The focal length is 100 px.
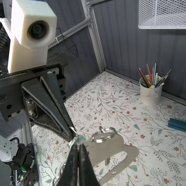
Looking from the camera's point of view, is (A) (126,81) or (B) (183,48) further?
(A) (126,81)

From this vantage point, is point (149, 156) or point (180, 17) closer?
point (180, 17)

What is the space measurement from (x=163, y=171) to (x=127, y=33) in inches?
23.07

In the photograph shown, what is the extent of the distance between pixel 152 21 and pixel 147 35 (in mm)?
188

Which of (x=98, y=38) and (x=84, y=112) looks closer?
(x=84, y=112)

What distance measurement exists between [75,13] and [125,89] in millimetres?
554

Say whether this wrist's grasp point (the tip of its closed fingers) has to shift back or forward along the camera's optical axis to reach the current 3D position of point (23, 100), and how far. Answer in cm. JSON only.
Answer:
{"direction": "forward", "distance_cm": 3.7}

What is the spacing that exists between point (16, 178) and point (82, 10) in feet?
3.20

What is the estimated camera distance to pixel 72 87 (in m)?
0.85

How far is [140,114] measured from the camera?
55.6 centimetres

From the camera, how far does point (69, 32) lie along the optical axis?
0.65m

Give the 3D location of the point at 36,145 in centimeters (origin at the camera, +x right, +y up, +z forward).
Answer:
(-34.0, -29.6, 58.6)

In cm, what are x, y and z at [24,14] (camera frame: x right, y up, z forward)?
(-5.0, 5.5, 7.0)

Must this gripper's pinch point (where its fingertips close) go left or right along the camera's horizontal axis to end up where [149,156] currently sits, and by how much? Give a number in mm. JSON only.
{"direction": "right", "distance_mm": 224}

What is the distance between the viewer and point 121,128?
535 mm

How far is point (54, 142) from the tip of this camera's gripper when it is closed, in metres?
0.56

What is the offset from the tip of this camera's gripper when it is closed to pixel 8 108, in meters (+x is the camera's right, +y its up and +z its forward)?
(-0.097, 0.030, 0.030)

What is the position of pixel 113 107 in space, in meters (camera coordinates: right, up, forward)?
(0.111, -0.079, 0.630)

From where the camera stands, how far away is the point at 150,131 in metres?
0.49

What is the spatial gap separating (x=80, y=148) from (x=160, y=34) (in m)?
0.56

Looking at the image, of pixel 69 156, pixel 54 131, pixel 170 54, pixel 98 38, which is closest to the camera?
pixel 69 156

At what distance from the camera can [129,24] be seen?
55.2 cm

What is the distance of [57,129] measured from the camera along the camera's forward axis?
12.0cm

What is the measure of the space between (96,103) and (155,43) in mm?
416

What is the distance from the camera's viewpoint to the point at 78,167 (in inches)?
2.74

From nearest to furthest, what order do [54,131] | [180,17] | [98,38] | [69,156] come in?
[69,156]
[54,131]
[180,17]
[98,38]

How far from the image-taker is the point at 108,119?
0.58 metres
